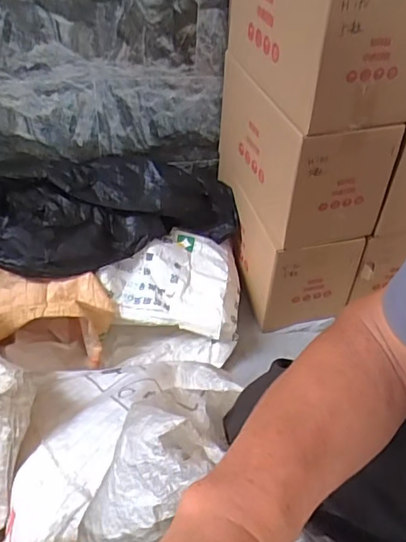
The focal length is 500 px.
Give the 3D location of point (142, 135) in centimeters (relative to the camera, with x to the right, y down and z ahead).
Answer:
(-13.7, -31.0, 116.3)

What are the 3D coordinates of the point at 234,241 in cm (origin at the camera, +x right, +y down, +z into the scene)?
(7.4, -6.9, 116.7)

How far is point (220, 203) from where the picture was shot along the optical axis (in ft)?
3.74

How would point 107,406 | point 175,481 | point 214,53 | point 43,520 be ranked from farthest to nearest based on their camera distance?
point 214,53
point 107,406
point 43,520
point 175,481

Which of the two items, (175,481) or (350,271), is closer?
(175,481)

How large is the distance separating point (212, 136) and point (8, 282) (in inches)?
22.51

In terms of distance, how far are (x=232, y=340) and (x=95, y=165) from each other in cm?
47.8

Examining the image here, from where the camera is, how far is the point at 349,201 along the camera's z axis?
35.72 inches

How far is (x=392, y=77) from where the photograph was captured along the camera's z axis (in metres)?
0.76

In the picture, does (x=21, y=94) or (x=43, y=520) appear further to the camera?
(x=21, y=94)

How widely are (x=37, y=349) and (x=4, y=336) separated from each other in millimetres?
66

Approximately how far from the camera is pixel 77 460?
0.65 meters

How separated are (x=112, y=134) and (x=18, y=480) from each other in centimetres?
73.5

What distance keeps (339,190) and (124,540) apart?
2.187ft

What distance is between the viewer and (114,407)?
0.70m

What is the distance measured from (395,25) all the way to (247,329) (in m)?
0.66

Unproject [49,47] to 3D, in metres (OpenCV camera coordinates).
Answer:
(-0.291, -0.426, 0.973)

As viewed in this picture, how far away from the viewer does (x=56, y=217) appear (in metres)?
0.99

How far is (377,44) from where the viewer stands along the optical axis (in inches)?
28.29

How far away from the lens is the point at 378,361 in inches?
13.89

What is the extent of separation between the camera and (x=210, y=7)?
41.36 inches

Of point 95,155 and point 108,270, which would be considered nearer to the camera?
point 108,270

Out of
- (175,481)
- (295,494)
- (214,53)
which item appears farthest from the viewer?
(214,53)
